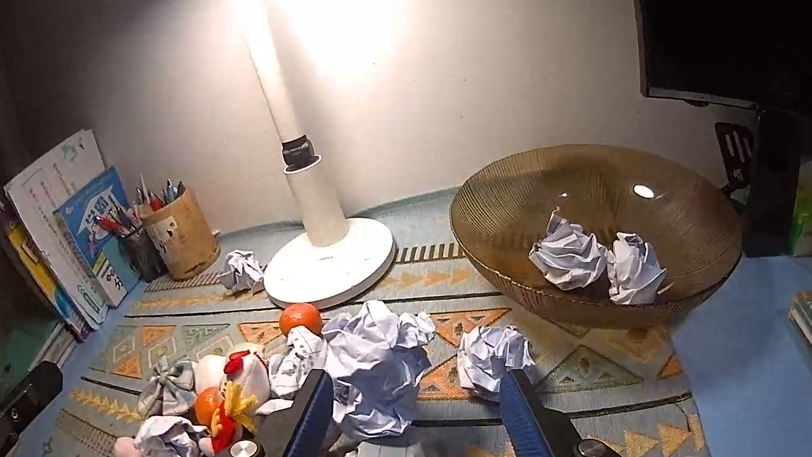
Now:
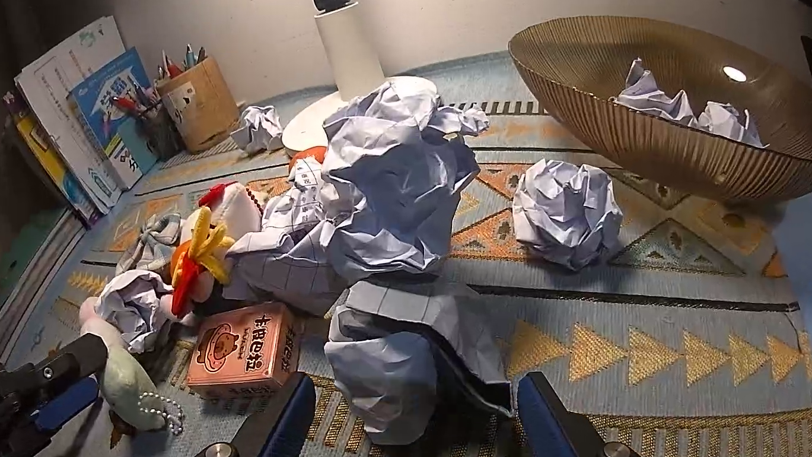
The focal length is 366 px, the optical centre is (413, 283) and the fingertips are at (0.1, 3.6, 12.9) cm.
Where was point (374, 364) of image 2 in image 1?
out of view
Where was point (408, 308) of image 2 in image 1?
out of view
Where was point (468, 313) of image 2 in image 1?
[431, 451]
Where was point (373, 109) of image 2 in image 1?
[358, 330]
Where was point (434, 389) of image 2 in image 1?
out of view
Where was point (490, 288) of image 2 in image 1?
[445, 422]
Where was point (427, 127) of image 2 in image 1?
[396, 345]
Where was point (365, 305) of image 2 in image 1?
out of view
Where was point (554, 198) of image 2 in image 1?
[485, 359]
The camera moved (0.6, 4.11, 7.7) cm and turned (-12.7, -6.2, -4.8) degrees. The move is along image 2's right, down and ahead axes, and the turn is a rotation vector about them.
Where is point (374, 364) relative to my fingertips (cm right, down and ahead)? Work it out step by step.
Match in image 1: out of view, so can't triangulate
Depth ~ 10.9 cm
Right of the camera = (x - centre x) * depth / focal length = (374 - 413) * 10.9 / 366 = -1.2 cm
Down from the camera = (y - centre y) * depth / focal length = (364 - 283) * 10.9 / 366 = 2.4 cm
From the fingertips = (right, down, depth) - fingertips = (-1.2, 2.4, 10.9) - (0.1, 3.6, 12.9) = (-1.3, -1.2, -2.0) cm
Would closing now pinch that exact spot? maybe
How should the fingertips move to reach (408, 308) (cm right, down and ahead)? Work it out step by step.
Match in image 1: out of view, so can't triangulate
Depth ~ 11.2 cm
Right of the camera = (x - centre x) * depth / focal length = (408 - 413) * 11.2 / 366 = -0.2 cm
Down from the camera = (y - centre y) * depth / focal length = (308 - 283) * 11.2 / 366 = 0.8 cm
From the fingertips = (right, down, depth) - fingertips = (-0.2, 0.8, 11.2) - (0.1, 3.6, 12.9) = (-0.3, -2.8, -1.7) cm
Would closing now pinch that exact spot? no
